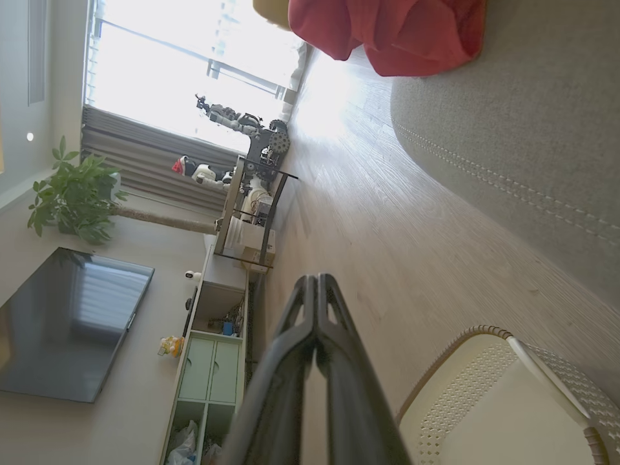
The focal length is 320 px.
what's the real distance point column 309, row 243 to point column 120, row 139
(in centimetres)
Estimated: 314.4 cm.

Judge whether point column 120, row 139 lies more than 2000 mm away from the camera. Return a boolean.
true

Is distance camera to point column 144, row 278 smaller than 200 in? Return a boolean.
true

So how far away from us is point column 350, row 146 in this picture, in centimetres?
Maybe 153.6 cm.

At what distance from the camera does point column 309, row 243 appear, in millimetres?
Roughly 1788 mm.

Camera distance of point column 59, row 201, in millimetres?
I'd estimate 3236 mm.

